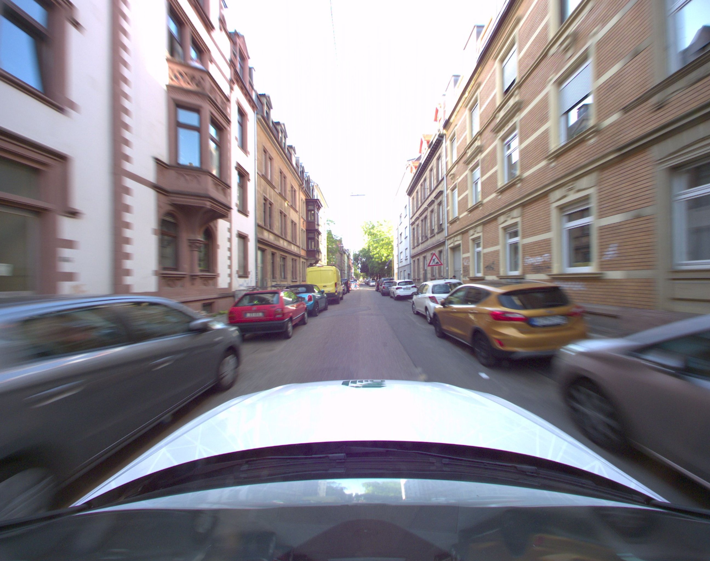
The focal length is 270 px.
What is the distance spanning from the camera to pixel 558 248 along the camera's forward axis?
7956 mm

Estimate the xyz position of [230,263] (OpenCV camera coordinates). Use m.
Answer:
(-6.18, -0.74, 12.72)

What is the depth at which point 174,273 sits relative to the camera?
854cm

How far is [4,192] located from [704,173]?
13.8 metres

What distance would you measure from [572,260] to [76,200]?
12764 millimetres

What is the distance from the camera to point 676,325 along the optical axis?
6.13 feet

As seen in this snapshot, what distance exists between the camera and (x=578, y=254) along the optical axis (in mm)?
8219

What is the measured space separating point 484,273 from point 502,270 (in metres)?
1.58

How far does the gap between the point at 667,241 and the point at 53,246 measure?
12181 mm

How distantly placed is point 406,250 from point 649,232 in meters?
30.1

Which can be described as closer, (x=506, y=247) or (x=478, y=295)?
(x=478, y=295)

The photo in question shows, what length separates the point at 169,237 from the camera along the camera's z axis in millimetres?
9227

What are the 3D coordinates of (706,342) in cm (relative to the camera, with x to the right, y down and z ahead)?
(267, 48, 204)

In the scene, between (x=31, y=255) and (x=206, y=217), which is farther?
(x=206, y=217)

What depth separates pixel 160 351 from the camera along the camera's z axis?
2587 mm

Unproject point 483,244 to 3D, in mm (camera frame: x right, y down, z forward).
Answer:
(5943, -1630, 12751)

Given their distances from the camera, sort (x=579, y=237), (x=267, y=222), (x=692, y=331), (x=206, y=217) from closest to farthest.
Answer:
(x=692, y=331), (x=579, y=237), (x=206, y=217), (x=267, y=222)

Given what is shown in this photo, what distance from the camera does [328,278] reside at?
1676 centimetres

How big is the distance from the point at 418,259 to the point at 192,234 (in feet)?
71.9

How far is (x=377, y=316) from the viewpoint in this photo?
11.0 m

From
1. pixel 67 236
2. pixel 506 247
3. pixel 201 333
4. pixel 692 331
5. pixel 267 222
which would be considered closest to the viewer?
pixel 692 331

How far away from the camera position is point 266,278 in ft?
57.2

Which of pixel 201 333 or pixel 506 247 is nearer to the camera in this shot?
pixel 201 333
